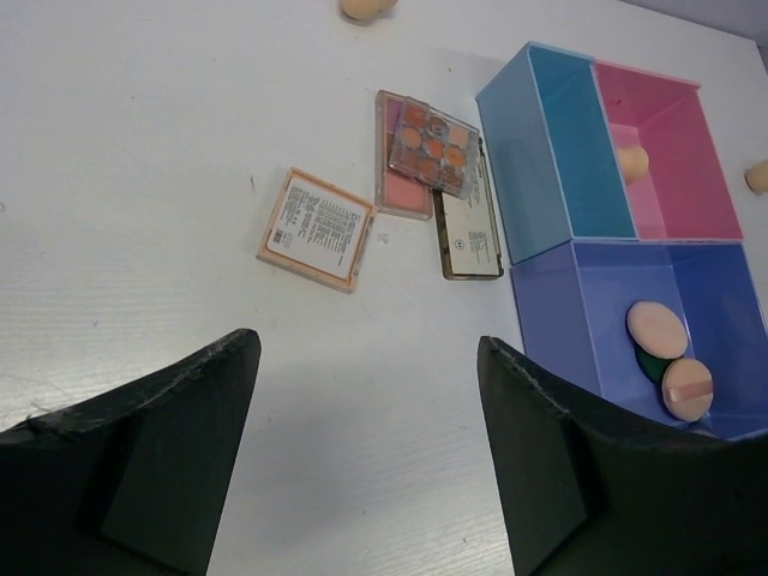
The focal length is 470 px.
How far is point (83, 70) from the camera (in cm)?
29.7
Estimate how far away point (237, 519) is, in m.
0.274
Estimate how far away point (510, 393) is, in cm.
11.1
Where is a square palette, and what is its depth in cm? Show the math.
Location: (436, 147)
Edges: (398, 131), (474, 168)
Apparent size = √((474 - 398)² + (168 - 131)²) = 85 px
Physical size ≈ 7.2 cm
Distance = focal length × physical size / apparent size = 470 × 7.2 / 85 = 39.8 cm
